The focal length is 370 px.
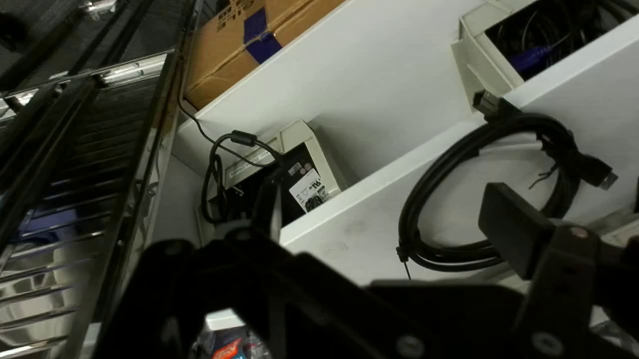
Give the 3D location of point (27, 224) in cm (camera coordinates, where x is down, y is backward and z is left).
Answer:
(5.1, -42.3, 33.8)

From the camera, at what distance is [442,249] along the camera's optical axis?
29.3 cm

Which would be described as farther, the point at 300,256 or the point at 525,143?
the point at 525,143

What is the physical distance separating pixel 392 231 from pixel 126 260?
260 millimetres

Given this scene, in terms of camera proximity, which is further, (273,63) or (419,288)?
(273,63)

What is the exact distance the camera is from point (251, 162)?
1.838ft

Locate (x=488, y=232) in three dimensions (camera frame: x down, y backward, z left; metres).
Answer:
(0.022, -0.155, -0.071)

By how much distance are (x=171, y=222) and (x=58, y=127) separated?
0.906 ft

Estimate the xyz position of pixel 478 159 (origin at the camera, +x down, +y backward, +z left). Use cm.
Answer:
(-1.5, -25.6, -11.0)

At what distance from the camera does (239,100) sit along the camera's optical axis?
0.583 m

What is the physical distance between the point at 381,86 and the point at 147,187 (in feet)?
1.268

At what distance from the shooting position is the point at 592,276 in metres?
0.089

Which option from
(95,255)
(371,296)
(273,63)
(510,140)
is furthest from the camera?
(273,63)

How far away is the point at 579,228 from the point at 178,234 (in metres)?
0.461

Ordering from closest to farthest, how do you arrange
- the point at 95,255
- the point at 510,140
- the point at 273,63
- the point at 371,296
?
the point at 371,296, the point at 510,140, the point at 95,255, the point at 273,63

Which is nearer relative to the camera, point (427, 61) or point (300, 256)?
point (300, 256)

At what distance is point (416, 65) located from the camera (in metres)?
0.593

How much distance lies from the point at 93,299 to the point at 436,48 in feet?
1.824

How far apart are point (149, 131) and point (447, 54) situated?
468 mm

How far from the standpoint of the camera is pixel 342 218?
10.25 inches

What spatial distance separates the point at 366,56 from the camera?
57.0 cm

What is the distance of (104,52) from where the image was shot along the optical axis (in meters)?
0.809

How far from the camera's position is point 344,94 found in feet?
1.983
